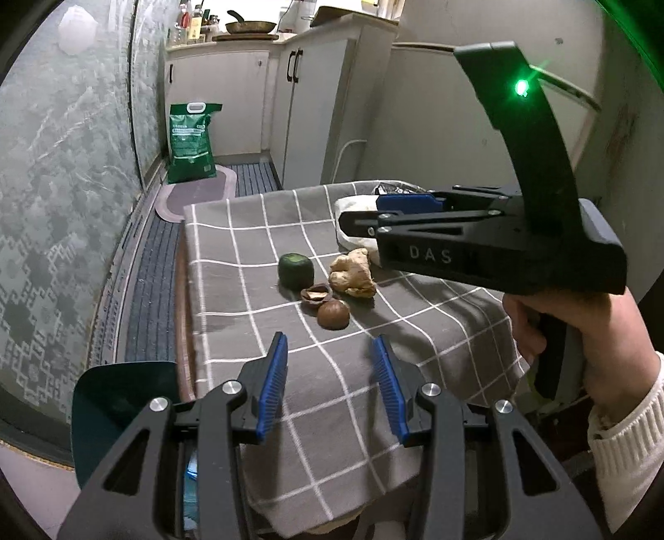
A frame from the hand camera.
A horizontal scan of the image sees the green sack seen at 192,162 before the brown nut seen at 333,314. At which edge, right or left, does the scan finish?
right
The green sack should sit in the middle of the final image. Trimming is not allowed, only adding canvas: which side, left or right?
left
